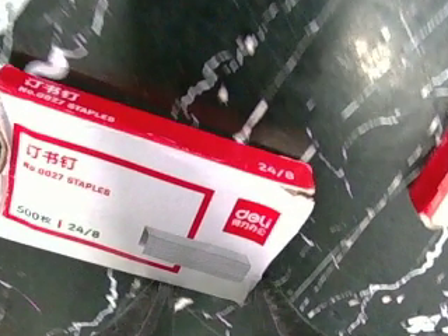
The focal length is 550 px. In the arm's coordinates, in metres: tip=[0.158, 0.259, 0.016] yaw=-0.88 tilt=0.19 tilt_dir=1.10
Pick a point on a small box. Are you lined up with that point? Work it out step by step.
Small box: at (114, 185)
Going straight down, the gripper lands at: (210, 291)
Error right in the image: about -0.019 m
Error up in the image: about 0.042 m
Image right, in the arm's axes = (cos(yaw), sin(yaw)) = (cos(-0.88), sin(-0.88)) = (0.637, -0.771)
Image up, in the arm's axes = (-sin(yaw), cos(yaw)) = (0.771, 0.637)
Move = error right * image right + error up * image up = -0.019 * (0.637, -0.771) + 0.042 * (0.771, 0.637) = (0.020, 0.041) m
Target = tip + move = (0.158, 0.259) + (0.020, 0.041) = (0.178, 0.300) m
Length of the move = sqrt(0.020^2 + 0.041^2) = 0.046 m
Lined up (within 0.02 m)? 0.046 >= 0.02, so no
